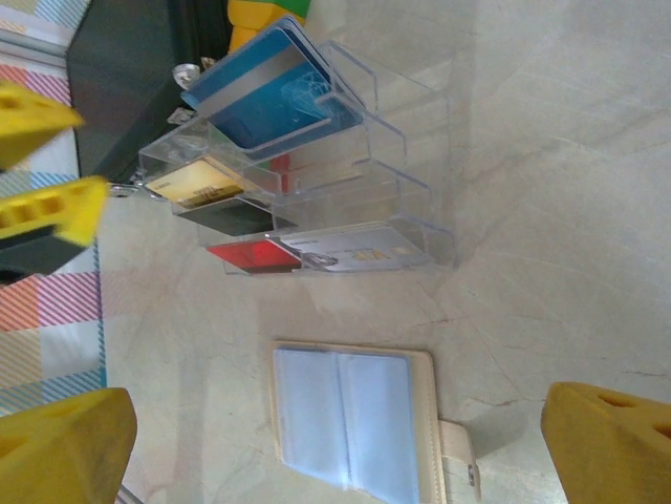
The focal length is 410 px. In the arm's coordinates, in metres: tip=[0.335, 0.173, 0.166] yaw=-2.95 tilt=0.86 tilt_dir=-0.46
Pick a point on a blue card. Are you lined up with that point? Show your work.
Blue card: at (266, 95)
Where the gripper would land, going straight down: (546, 325)
Gap right in the image ~ -0.091 m
Gap up in the image ~ 0.112 m
Image right, in the arm's axes = (cos(yaw), sin(yaw)) = (cos(-2.95), sin(-2.95)) = (-0.982, -0.190)
Image up, in the arm's axes = (-sin(yaw), cos(yaw)) = (0.190, -0.982)
Move = gap right * image right + gap up * image up = -0.091 * (-0.982, -0.190) + 0.112 * (0.190, -0.982) = (0.111, -0.093) m
New position = tip + move = (0.335, 0.173) + (0.111, -0.093) = (0.446, 0.080) m
Distance to move = sqrt(0.111**2 + (-0.093)**2) = 0.145 m
Lined up (within 0.02 m)? 0.145 >= 0.02, so no
